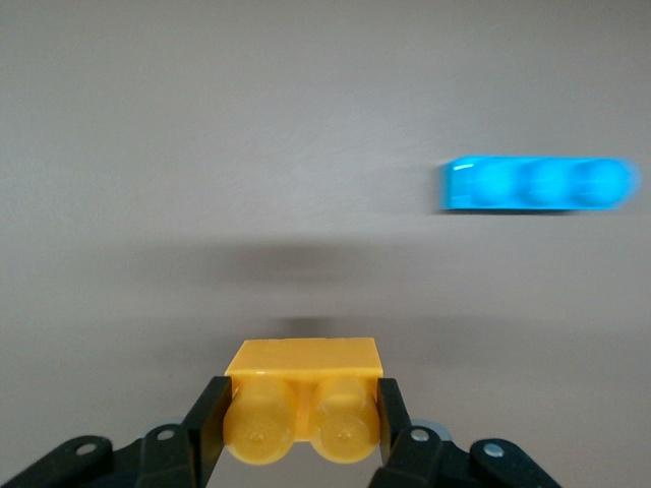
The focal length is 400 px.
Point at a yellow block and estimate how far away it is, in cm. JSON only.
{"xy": [299, 388], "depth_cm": 15.6}
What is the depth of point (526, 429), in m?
0.28
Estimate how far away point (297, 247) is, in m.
0.27
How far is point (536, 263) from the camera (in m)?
0.27
